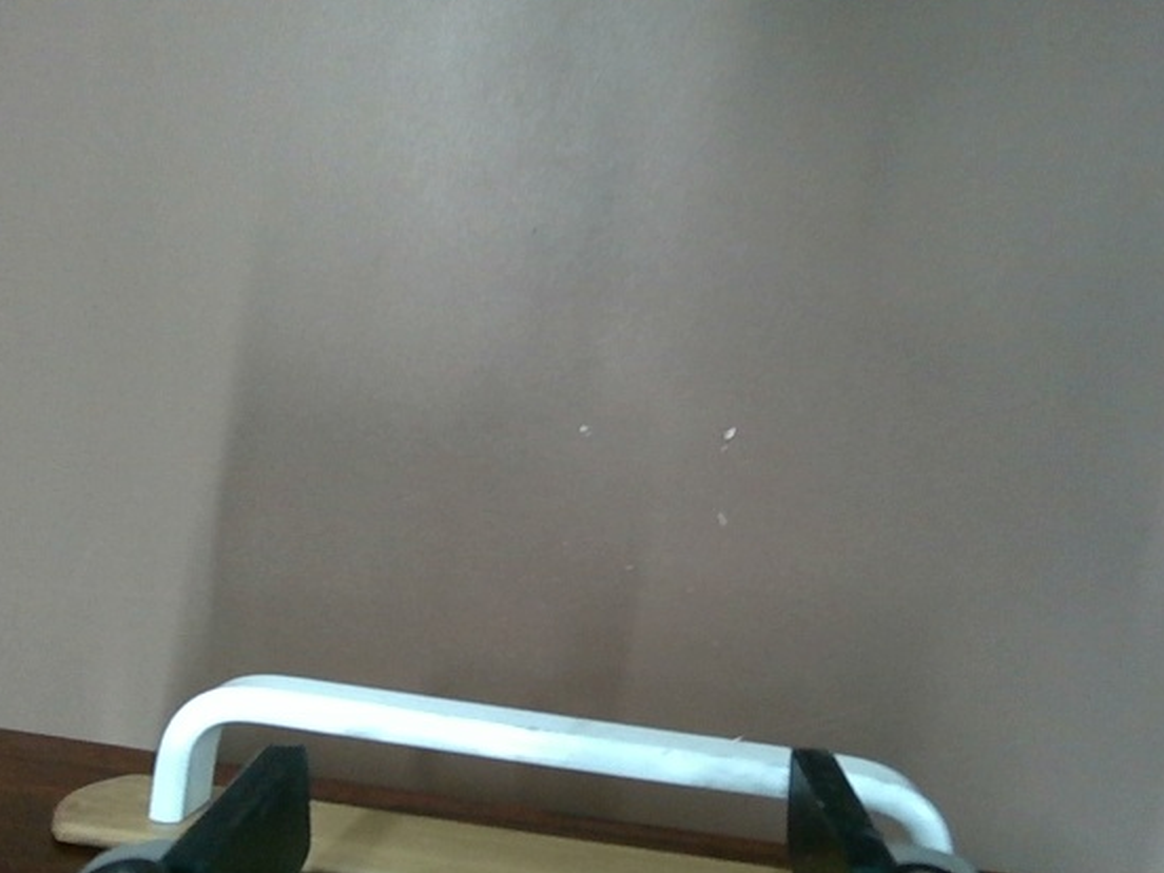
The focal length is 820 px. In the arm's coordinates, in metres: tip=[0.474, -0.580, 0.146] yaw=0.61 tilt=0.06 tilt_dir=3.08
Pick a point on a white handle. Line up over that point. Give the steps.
White handle: pixel (304, 705)
Spot straight below the gripper: (554, 768)
Gap right in the picture: about -0.054 m
Gap up in the picture: about 0.015 m
Picture right, in the arm's axes = (cos(yaw), sin(yaw)) = (cos(0.61), sin(0.61)) = (0.820, 0.573)
Picture up, in the arm's axes = (-sin(yaw), cos(yaw)) = (-0.573, 0.820)
Move = gap right * picture right + gap up * picture up = -0.054 * (0.820, 0.573) + 0.015 * (-0.573, 0.820) = (-0.053, -0.019) m
Goal = tip + move = (0.474, -0.580) + (-0.053, -0.019) = (0.421, -0.599) m
Length of the move = sqrt((-0.053)^2 + (-0.019)^2) = 0.056 m
Lined up already (within 0.02 m)? 0.056 >= 0.02, so no
